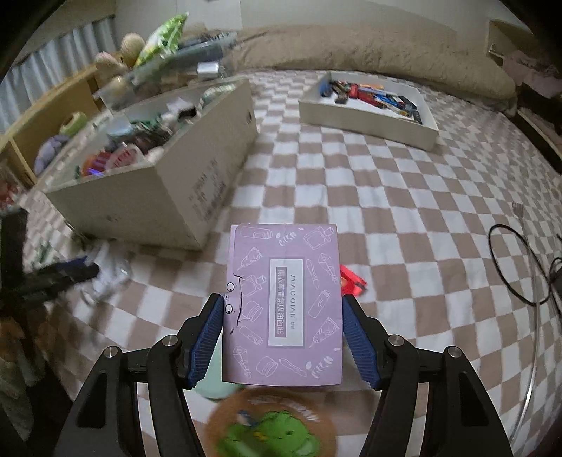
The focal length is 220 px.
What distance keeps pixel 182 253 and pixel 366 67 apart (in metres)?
0.88

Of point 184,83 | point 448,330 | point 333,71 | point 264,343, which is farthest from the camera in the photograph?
point 333,71

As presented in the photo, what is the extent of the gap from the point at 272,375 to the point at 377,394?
0.318 feet

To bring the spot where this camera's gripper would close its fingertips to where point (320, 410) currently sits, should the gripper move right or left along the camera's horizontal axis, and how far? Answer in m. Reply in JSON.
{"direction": "right", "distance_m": 0.025}

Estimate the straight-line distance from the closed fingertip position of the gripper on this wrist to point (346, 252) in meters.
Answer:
0.10

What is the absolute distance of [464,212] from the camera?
221 millimetres

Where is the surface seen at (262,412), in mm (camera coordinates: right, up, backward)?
(-14, -120, -117)

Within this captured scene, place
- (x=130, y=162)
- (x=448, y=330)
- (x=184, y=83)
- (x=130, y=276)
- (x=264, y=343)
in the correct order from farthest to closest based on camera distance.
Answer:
(x=184, y=83)
(x=130, y=276)
(x=130, y=162)
(x=448, y=330)
(x=264, y=343)

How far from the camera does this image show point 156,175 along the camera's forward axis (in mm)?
137

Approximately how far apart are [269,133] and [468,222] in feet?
1.15

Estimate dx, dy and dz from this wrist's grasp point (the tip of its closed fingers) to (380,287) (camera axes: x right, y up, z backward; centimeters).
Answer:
(8.7, -0.5, -5.1)

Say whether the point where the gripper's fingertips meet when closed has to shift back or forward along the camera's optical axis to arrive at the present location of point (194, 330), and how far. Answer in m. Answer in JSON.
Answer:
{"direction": "back", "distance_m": 0.049}

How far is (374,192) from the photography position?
25.2 cm

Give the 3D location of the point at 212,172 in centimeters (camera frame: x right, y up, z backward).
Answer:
(-7.8, 7.6, -22.1)

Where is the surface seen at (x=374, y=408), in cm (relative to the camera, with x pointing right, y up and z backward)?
(7.0, -12.8, -11.8)

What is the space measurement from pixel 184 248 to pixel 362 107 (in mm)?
468

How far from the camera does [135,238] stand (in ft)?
0.73

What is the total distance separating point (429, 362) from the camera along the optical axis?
61mm

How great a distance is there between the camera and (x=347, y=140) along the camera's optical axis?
33.1cm

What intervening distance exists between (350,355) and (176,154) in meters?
0.21

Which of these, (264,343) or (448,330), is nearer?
(264,343)

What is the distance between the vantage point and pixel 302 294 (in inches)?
4.43

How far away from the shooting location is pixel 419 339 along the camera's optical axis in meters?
0.15

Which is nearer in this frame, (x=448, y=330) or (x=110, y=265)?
(x=448, y=330)

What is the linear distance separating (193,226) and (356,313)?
0.547ft

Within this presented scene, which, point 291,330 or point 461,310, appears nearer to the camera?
point 291,330

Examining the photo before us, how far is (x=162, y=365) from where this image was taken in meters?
0.06
